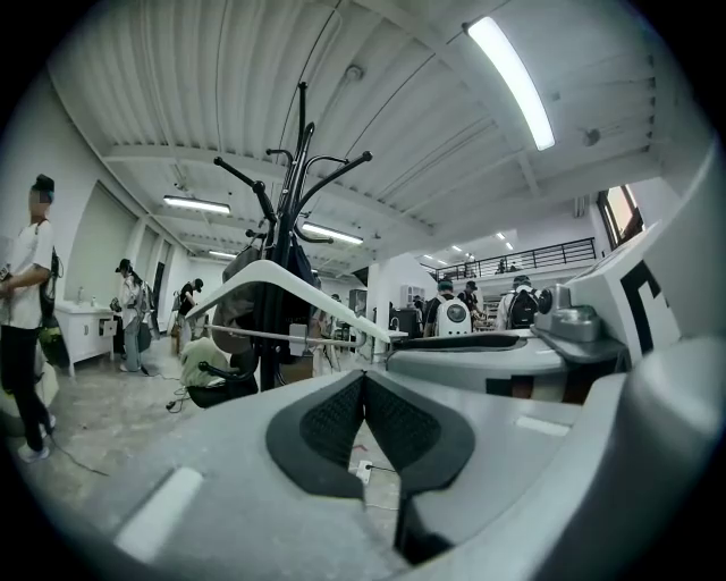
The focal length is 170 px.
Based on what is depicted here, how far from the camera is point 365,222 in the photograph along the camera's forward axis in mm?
3195

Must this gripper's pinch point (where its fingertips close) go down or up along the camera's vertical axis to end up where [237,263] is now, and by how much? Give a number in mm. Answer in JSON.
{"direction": "up", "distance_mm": 111}

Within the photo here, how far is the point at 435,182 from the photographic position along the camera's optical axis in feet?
6.54

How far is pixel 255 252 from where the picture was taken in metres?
0.35

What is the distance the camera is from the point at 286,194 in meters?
0.35

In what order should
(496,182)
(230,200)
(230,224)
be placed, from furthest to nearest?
(230,224) > (230,200) > (496,182)

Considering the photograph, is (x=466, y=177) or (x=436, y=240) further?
(x=436, y=240)

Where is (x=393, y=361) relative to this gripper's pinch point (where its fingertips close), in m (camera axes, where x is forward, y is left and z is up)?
(-0.005, -0.012, 0.007)

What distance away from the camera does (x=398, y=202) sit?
2525 millimetres

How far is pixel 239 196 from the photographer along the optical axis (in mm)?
2290

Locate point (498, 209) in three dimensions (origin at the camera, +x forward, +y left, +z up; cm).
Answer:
(209.8, -210.4, 123.9)

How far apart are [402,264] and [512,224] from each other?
263.5 centimetres

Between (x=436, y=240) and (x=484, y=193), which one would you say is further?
(x=436, y=240)

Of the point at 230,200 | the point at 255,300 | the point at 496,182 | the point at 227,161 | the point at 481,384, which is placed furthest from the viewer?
the point at 230,200

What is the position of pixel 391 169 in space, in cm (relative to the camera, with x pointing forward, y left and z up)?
(187.9, -37.0, 150.3)

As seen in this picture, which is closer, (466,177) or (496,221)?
(466,177)

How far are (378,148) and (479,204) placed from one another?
1.78 m

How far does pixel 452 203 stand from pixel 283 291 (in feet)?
9.43

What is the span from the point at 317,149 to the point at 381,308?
131.10 inches

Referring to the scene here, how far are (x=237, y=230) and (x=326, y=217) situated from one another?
2112mm

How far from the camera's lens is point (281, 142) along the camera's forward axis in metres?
1.45

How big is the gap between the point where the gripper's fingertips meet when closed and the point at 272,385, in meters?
0.32

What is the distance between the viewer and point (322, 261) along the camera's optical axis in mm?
4274

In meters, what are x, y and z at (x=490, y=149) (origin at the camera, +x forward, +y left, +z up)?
(1.250, -1.356, 1.486)

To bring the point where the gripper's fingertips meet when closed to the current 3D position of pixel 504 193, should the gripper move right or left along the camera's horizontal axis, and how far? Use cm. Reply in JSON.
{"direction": "right", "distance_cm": 200.2}

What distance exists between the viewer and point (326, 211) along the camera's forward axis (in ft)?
9.40

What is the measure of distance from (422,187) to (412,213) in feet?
2.08
